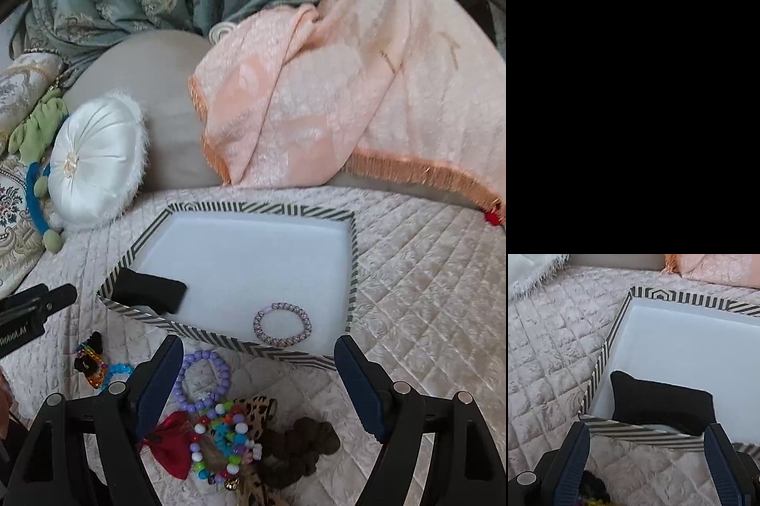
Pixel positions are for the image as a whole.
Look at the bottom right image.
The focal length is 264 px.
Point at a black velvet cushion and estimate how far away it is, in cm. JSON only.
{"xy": [662, 405], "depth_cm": 24.5}
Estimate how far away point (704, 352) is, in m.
0.339
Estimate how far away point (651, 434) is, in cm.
23.4
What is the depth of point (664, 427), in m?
0.253
